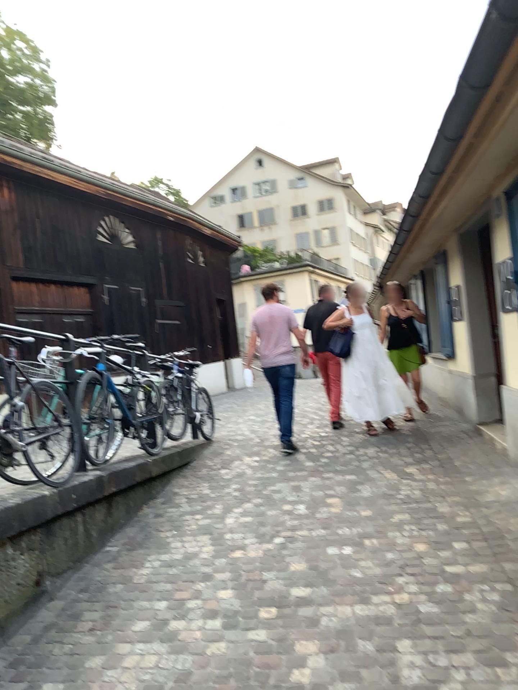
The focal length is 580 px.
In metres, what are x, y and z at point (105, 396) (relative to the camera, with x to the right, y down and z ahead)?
(-1.25, 0.43, 4.67)

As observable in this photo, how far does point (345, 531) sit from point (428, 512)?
0.62 meters

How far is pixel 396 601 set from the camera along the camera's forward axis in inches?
111

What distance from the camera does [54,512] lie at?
11.2ft

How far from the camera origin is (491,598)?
2.76m

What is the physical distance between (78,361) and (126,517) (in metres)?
1.27

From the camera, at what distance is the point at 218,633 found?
107 inches

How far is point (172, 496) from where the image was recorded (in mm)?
4930

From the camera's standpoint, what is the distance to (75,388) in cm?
412

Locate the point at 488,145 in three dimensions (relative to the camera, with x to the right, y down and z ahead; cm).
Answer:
(135, -117, 340)

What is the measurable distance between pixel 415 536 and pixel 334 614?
1005 mm

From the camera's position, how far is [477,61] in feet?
8.63

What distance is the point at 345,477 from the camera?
16.3 ft

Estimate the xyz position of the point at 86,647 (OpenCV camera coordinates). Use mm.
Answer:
(-824, 1443, 2736)

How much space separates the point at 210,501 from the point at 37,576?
1679mm

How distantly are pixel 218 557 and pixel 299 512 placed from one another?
0.86 m

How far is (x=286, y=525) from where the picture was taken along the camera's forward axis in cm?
399

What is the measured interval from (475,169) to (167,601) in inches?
133
